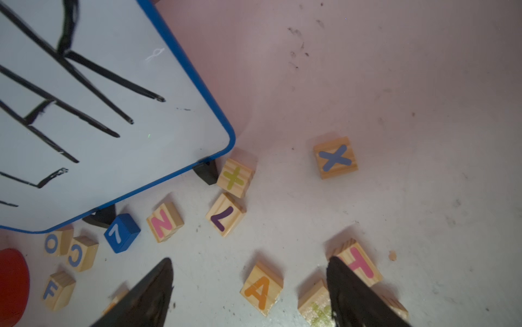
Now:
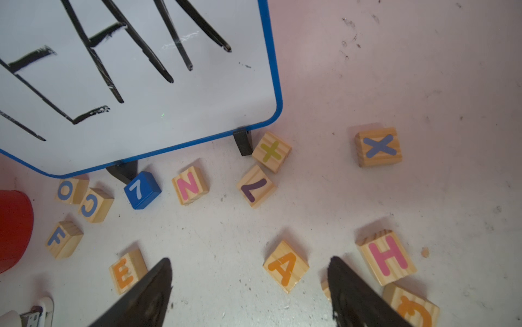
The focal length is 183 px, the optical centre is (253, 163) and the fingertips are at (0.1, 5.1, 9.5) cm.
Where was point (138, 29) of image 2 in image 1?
[67, 101]
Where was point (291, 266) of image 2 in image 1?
[266, 289]
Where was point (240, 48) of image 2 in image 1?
[173, 96]
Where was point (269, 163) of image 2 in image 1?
[233, 190]
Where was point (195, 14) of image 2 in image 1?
[117, 78]
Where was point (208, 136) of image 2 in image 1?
[172, 173]
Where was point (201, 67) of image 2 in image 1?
[141, 119]
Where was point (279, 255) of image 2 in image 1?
[253, 280]
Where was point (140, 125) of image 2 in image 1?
[103, 176]
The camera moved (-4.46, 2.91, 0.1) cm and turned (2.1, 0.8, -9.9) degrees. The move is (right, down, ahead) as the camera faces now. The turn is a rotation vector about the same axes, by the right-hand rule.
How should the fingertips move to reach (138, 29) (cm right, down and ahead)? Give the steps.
Match in image 1: (67, 101)
Lens distortion: small
With the camera's turn undone = (67, 101) rotated by (-2.1, -0.8, 9.9) degrees = (77, 76)
Disparity in x = 77 - 138 = -61 px
Pixels from centre = 77 - 253 = -176 px
Depth = (focal length · move right - pixels from centre · move ahead) / disparity = (183 · (-4.46) - (-176) · 0.1) / (-61) = (-816.18 - (-17.6)) / (-61) = -798.58 / (-61) = 13.1 cm
Right of the camera ≈ -8.2 cm
Down from the camera ≈ -9.0 cm
From the fingertips = (right, down, depth) - fingertips = (-8.2, -9.0, 13.1) - (0.1, 5.1, 9.5) = (-8.3, -14.1, 3.6) cm
Between the fingers? no
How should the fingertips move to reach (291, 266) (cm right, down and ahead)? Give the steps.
Match in image 1: (266, 289)
Lens distortion: small
With the camera's turn undone = (266, 289) rotated by (-2.1, -0.8, 9.9) degrees = (241, 299)
Disparity in x = 241 - 291 = -50 px
Pixels from centre = 241 - 253 = -12 px
Depth = (focal length · move right - pixels from centre · move ahead) / disparity = (183 · (-4.46) - (-12) · 0.1) / (-50) = (-816.18 - (-1.2)) / (-50) = -814.98 / (-50) = 16.3 cm
Right of the camera ≈ 3.4 cm
Down from the camera ≈ 8.5 cm
From the fingertips = (right, down, depth) - fingertips = (3.4, 8.5, 16.3) - (0.1, 5.1, 9.5) = (3.3, 3.4, 6.8) cm
Between the fingers? no
